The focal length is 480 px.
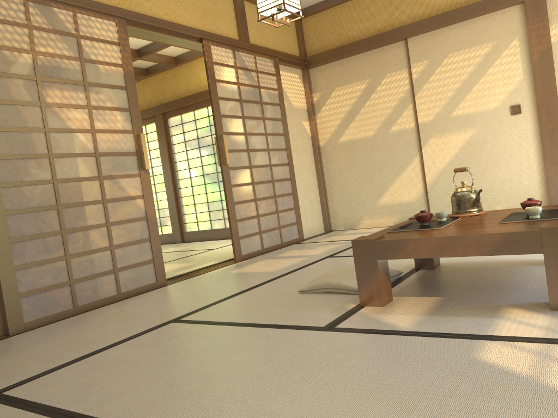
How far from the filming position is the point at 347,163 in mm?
6416

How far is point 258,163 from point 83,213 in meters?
2.25

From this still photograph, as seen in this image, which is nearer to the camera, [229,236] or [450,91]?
[450,91]

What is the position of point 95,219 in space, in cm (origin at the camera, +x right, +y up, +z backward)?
(-138, -8, -362)

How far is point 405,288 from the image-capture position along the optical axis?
2.75 meters

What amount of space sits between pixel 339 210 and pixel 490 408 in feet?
17.4

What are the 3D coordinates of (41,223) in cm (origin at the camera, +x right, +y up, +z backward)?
(-161, -10, -328)

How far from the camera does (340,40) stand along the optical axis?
624cm

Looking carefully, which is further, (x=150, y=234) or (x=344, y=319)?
(x=150, y=234)

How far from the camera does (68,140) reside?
3.50 metres

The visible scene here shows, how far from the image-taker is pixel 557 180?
4.99 meters

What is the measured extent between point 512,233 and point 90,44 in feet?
10.7

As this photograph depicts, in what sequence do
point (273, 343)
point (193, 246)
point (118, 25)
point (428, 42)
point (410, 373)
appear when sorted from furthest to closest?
point (193, 246) → point (428, 42) → point (118, 25) → point (273, 343) → point (410, 373)

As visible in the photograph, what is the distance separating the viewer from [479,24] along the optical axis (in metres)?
5.30

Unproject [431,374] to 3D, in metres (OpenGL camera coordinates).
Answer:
(0.49, -0.54, -1.56)

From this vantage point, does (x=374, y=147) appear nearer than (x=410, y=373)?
No

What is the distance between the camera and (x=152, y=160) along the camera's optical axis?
851cm

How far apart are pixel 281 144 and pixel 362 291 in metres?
3.51

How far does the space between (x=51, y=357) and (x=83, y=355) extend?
0.60 ft

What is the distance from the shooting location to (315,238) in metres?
5.93

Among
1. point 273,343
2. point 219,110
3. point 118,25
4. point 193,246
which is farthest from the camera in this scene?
point 193,246

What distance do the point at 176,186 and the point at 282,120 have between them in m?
3.06

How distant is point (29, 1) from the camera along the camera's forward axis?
336 centimetres
